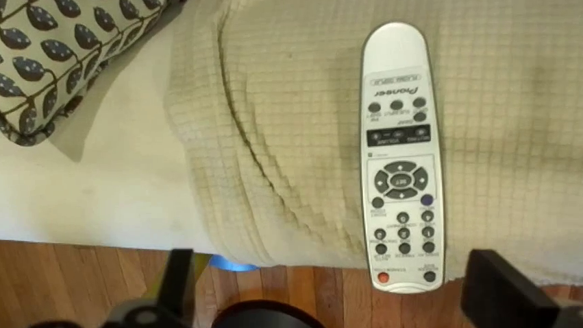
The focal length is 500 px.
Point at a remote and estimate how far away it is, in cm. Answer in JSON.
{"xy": [403, 193], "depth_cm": 29.6}
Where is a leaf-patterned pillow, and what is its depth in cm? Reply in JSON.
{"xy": [25, 28], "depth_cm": 30.7}
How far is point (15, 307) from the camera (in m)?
1.534
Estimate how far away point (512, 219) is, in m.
0.309
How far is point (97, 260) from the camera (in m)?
1.335
